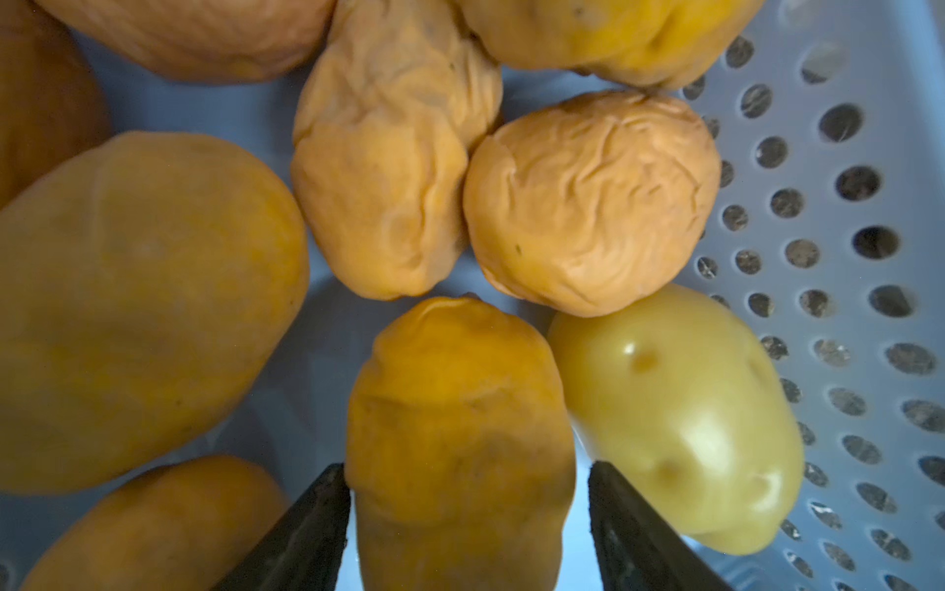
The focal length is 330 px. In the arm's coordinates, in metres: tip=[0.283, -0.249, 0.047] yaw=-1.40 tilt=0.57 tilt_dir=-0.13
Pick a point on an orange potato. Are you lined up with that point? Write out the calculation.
Orange potato: pixel (461, 410)
Going straight down, the gripper lands at: (469, 481)
Gap right in the image ≈ -0.006 m
Gap up in the image ≈ 0.024 m
Image right, in the arm's axes = (cos(yaw), sin(yaw)) = (cos(-1.40), sin(-1.40)) = (0.170, -0.985)
Image up, in the arm's axes = (-sin(yaw), cos(yaw)) = (0.985, 0.170)
Move = gap right × image right + gap up × image up = -0.006 × (0.170, -0.985) + 0.024 × (0.985, 0.170) = (0.023, 0.010) m
New position = tip + move = (0.283, -0.249) + (0.023, 0.010) = (0.306, -0.239) m
Length of the move = √(0.023² + 0.010²) = 0.025 m
Lined up (within 0.02 m)? 0.025 ≥ 0.02, so no
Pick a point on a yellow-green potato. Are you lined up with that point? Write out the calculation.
Yellow-green potato: pixel (675, 419)
Going straight down, the gripper lands at: (469, 481)
Gap right in the image ≈ 0.056 m
Gap up in the image ≈ 0.017 m
Image right, in the arm's axes = (cos(yaw), sin(yaw)) = (cos(-1.40), sin(-1.40)) = (0.170, -0.985)
Image up, in the arm's axes = (-sin(yaw), cos(yaw)) = (0.985, 0.170)
Move = gap right × image right + gap up × image up = 0.056 × (0.170, -0.985) + 0.017 × (0.985, 0.170) = (0.026, -0.052) m
New position = tip + move = (0.283, -0.249) + (0.026, -0.052) = (0.309, -0.301) m
Length of the move = √(0.026² + (-0.052)²) = 0.058 m
Lined up (within 0.02 m)? 0.058 ≥ 0.02, so no
